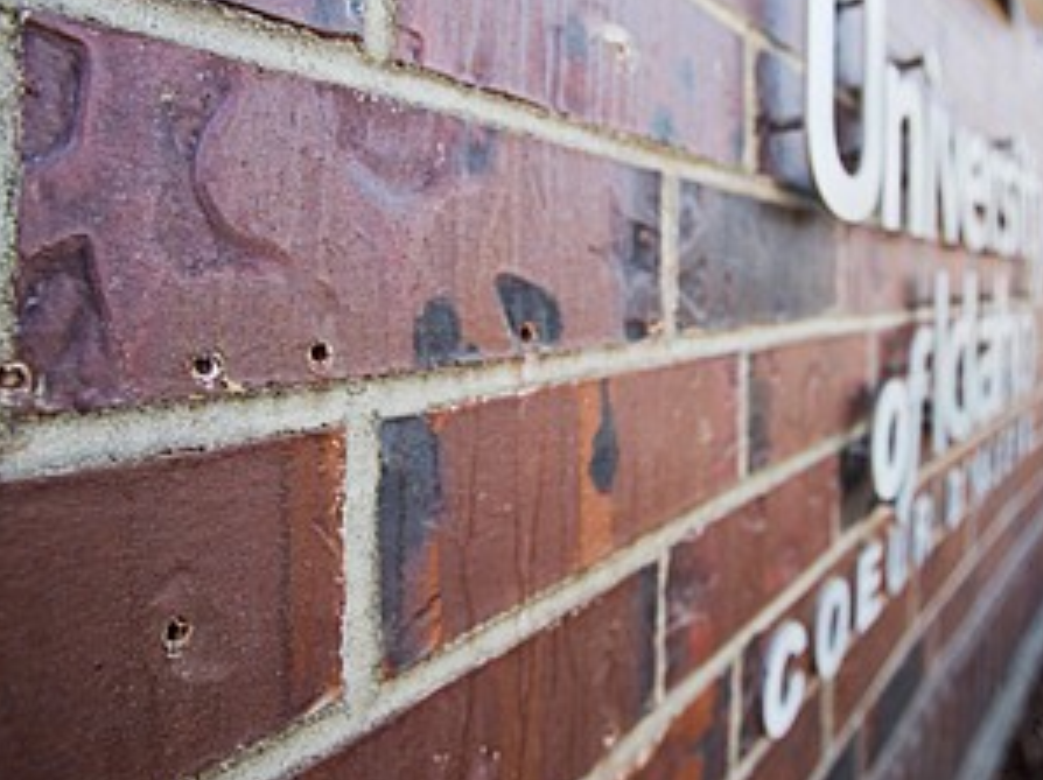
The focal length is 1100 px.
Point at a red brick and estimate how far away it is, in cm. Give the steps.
Pixel: (299, 232)
Endpoints: (26, 204), (656, 267)
Size in the image = √((656 - 26)² + (267 - 204)²) = 633 px
Physical size ≈ 15.1 cm
Distance = focal length × physical size / size in the image = 1100 × 15.1 / 633 = 26.2 cm
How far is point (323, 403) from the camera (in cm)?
27.4
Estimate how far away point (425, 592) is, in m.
0.308
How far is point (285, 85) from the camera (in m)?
0.263
